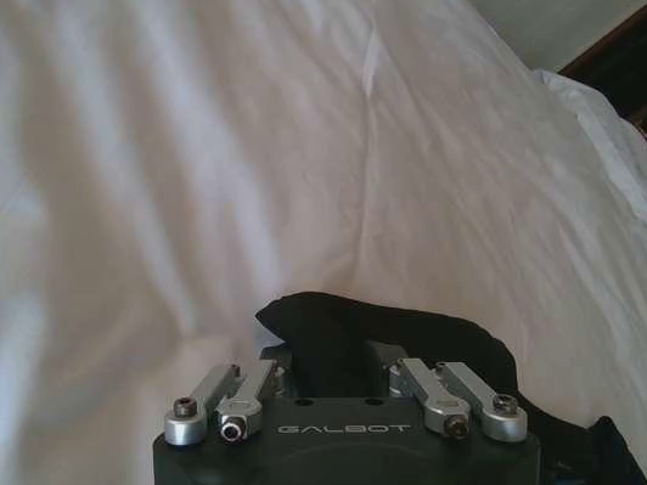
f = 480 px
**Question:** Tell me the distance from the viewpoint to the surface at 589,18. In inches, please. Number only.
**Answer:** 121.2

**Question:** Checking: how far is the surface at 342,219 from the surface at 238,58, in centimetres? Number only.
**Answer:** 13.5

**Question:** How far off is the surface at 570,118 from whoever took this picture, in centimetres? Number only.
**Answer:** 127.3

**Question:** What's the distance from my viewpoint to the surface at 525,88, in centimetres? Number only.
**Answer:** 102.6

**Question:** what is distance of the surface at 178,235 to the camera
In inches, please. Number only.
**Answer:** 8.4

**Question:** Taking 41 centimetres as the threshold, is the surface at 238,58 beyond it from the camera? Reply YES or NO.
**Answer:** NO.

